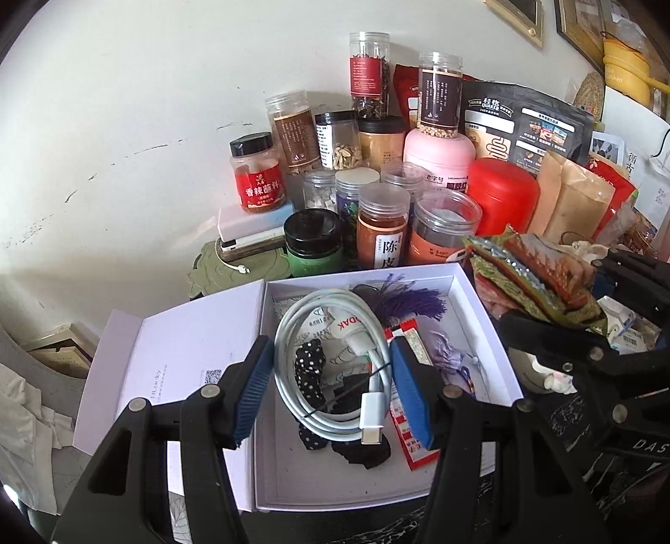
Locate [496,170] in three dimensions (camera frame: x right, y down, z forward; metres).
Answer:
(0.206, -0.129, 0.267)

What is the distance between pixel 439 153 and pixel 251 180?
256 millimetres

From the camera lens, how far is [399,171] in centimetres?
31.4

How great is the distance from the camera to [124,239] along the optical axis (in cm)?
35.6

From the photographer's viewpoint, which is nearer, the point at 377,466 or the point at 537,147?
the point at 377,466

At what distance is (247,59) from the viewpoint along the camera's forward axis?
260 mm

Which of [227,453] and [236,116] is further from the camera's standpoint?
[236,116]

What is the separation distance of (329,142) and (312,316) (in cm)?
22.9

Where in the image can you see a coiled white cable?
(332, 365)

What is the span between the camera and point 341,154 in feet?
1.08

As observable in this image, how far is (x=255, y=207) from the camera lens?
35.1cm

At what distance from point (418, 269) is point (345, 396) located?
160mm

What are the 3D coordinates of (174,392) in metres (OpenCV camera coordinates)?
(-0.158, 0.120, 0.203)

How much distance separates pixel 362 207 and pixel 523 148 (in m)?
0.27

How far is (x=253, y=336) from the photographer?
8.88 inches

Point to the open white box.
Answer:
(484, 318)

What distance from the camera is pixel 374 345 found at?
117 mm

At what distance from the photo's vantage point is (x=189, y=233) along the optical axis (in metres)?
0.40

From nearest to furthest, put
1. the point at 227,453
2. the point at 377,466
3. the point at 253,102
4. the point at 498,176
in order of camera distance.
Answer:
the point at 227,453 < the point at 377,466 < the point at 498,176 < the point at 253,102
